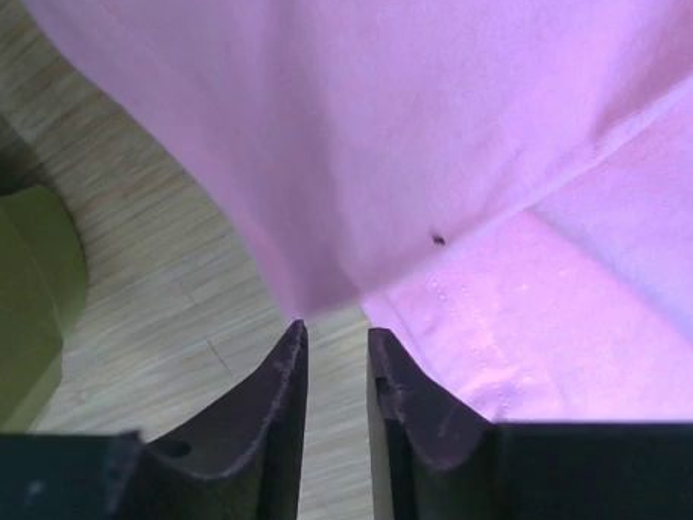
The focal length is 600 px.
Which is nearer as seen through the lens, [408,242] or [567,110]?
[567,110]

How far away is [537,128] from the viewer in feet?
0.466

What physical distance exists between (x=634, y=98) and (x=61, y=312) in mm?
163

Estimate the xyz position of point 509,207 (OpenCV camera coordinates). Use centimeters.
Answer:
(4.2, -1.4, 15.3)

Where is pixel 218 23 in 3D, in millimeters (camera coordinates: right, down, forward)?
(-30, -56, 142)

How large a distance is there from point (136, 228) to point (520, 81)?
4.66 inches

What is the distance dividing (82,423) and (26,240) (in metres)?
0.105

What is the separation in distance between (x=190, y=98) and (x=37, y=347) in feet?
0.255

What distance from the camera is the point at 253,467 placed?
7.2 centimetres

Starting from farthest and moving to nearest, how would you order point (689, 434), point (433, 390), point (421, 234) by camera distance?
point (421, 234) → point (433, 390) → point (689, 434)

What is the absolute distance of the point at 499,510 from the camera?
0.040 meters

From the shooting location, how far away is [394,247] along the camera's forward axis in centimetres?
16.4

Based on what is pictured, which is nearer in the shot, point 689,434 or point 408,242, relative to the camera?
point 689,434

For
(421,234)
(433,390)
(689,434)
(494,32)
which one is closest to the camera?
(689,434)

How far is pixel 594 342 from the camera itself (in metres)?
0.181

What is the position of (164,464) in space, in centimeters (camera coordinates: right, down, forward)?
(-1.2, 1.4, 4.0)

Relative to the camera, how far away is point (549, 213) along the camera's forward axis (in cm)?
15.6

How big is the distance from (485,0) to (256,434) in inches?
4.02

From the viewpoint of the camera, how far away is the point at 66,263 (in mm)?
177

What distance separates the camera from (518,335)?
18.3 centimetres

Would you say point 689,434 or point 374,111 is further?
point 374,111

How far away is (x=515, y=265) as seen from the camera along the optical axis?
0.560 feet

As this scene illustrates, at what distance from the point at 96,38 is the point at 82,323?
10.0cm
